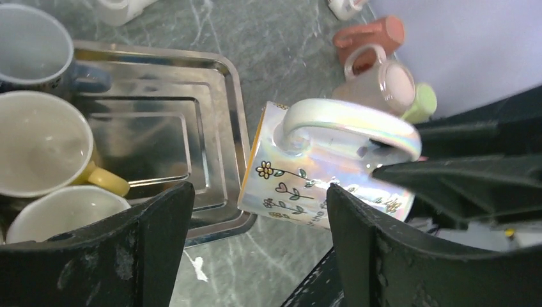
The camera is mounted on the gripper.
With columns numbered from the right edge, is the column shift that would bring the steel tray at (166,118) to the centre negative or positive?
negative
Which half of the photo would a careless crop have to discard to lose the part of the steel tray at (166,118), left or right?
left
